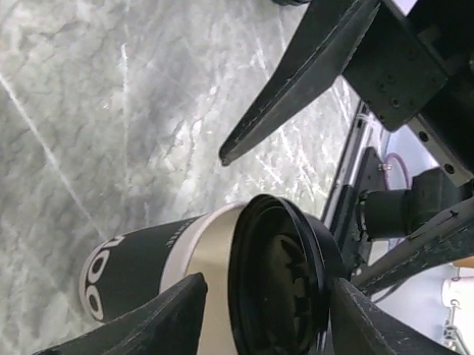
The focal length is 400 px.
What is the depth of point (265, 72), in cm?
38.6
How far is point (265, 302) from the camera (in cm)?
15.7
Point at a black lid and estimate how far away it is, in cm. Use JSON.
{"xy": [284, 260], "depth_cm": 15.6}
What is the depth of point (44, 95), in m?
0.22
